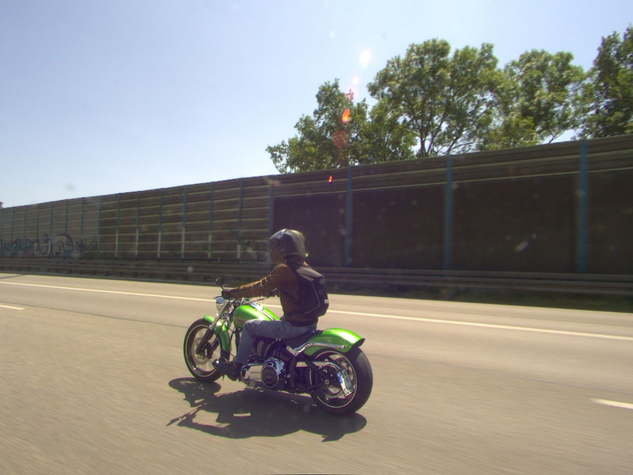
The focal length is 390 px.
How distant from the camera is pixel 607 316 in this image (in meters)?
9.36

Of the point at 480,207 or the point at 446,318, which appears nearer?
the point at 446,318

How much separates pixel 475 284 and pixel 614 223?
4.32m

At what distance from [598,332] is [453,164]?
813 centimetres

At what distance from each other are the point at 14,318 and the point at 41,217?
25.3 m

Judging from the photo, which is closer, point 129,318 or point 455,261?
point 129,318

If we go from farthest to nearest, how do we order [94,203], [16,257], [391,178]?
[16,257] > [94,203] > [391,178]

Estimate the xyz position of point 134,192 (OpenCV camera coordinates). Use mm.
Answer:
(-11186, -2642, 23664)

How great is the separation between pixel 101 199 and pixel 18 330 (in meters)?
20.6

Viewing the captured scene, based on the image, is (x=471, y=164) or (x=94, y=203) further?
(x=94, y=203)

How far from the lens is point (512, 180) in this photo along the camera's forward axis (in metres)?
13.2

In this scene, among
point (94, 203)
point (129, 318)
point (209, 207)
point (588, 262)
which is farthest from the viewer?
point (94, 203)

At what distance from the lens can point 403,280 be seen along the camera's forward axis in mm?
13518

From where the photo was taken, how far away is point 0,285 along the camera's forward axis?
16437 millimetres

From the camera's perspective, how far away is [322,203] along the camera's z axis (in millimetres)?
16810

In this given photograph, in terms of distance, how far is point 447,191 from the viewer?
14.3 metres

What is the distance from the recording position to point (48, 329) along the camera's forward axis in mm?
7159

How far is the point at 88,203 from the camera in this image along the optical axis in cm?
2603

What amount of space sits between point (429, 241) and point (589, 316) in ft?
19.1

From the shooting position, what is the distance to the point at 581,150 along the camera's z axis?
12389 millimetres

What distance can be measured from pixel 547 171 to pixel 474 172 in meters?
2.19

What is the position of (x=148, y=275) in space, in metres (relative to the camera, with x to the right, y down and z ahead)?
(-9.70, 2.09, 22.19)

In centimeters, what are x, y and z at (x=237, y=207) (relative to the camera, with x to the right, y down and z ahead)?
(-394, -143, 1938)
